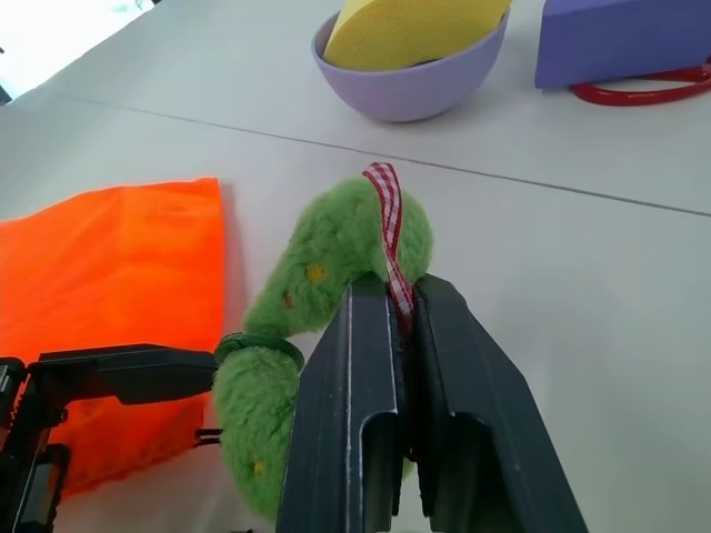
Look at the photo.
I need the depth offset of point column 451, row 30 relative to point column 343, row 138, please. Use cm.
Depth difference is -5.4 cm.

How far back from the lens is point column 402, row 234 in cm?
9.0 cm or so.

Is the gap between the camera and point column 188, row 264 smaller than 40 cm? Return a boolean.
true

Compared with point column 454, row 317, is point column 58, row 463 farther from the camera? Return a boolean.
true

